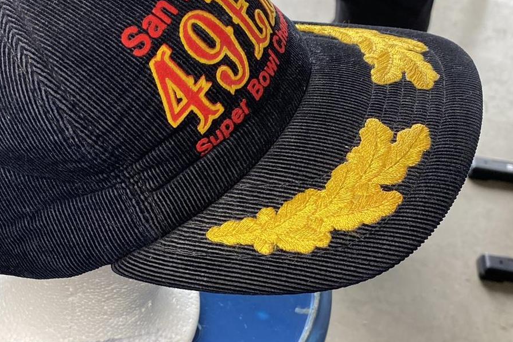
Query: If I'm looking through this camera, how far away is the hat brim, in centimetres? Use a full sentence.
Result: The hat brim has a depth from the camera of 47.4 cm.
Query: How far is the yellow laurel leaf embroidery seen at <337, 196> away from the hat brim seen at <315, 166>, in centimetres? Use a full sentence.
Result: The yellow laurel leaf embroidery seen at <337, 196> and the hat brim seen at <315, 166> sit about 1.5 cm from each other.
